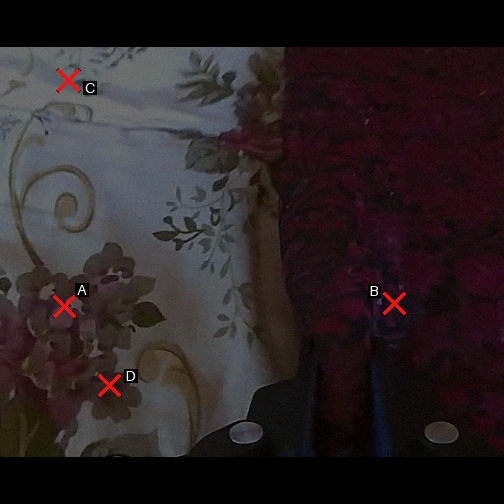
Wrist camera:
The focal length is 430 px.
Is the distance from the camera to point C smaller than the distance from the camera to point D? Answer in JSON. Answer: {"result": false}
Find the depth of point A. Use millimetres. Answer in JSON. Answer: {"result_mm": 124}
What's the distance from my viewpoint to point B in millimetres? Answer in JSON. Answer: {"result_mm": 127}
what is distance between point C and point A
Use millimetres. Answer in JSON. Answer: {"result_mm": 111}
